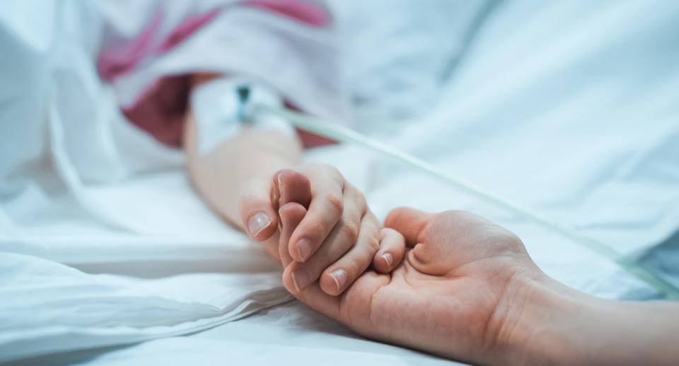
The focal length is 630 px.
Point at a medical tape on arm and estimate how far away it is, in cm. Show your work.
Location: (233, 111)
Edge pixels: (194, 115), (282, 106)
Size in pixels = √((282 - 194)² + (115 - 106)²) = 88 px
Real size ≈ 6.0 cm
Distance from the camera = focal length · real size / size in pixels = 630 · 6.0 / 88 = 43.0 cm
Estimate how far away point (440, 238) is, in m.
0.279
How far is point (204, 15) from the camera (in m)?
0.495
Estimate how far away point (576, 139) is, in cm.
39.7
